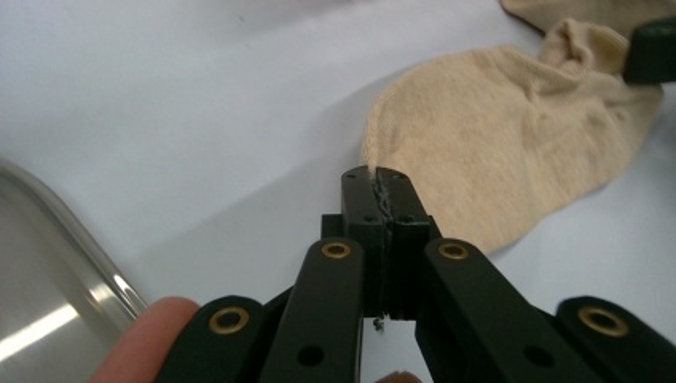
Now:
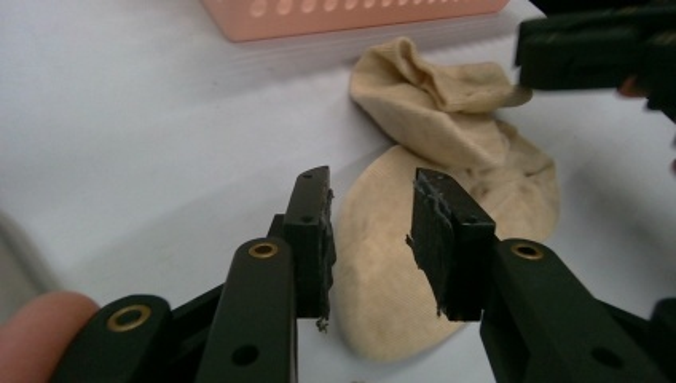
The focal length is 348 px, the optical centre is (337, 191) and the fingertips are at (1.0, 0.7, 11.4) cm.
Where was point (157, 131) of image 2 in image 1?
[184, 79]
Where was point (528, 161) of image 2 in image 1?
[614, 89]
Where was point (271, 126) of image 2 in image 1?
[308, 65]
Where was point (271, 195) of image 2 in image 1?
[315, 144]
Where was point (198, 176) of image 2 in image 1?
[234, 127]
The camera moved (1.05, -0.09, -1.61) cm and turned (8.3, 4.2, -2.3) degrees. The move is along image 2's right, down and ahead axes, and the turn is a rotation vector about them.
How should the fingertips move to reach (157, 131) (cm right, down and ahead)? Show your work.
Same point in image 1: (184, 79)
Lens distortion: small
With the camera's turn undone = (184, 79) rotated by (-8.3, -4.2, 2.3) degrees = (163, 123)
Disparity in y = 123 - 131 = -8 px, too small to triangulate
Depth by eye ≈ 14.5 cm
Right of the camera = (x - centre x) * depth / focal length = (157 - 337) * 14.5 / 348 = -7.5 cm
Down from the camera = (y - centre y) * depth / focal length = (131 - 191) * 14.5 / 348 = -2.5 cm
Offset = (right, down, depth) - fingertips = (-7.5, -2.5, 14.5) - (1.0, 0.7, 11.4) = (-8.5, -3.2, 3.1) cm
Is that point where the fingertips would close? no
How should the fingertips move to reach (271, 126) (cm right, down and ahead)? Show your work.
Same point in image 1: (308, 65)
Lens distortion: small
With the camera's turn undone = (308, 65) rotated by (-8.3, -4.2, 2.3) degrees = (288, 117)
Disparity in x = 288 - 271 = 17 px
Pixels from centre = 288 - 337 = -49 px
Depth = (focal length * move right - pixels from centre * move ahead) / disparity = (348 * 1.05 - (-49) * (-1.61)) / 17 = (365.4 - 78.89) / 17 = 286.51 / 17 = 16.9 cm
Right of the camera = (x - centre x) * depth / focal length = (271 - 337) * 16.9 / 348 = -3.2 cm
Down from the camera = (y - centre y) * depth / focal length = (126 - 191) * 16.9 / 348 = -3.2 cm
Offset = (right, down, depth) - fingertips = (-3.2, -3.2, 16.9) - (1.0, 0.7, 11.4) = (-4.2, -3.9, 5.5) cm
Is that point where the fingertips would close? no
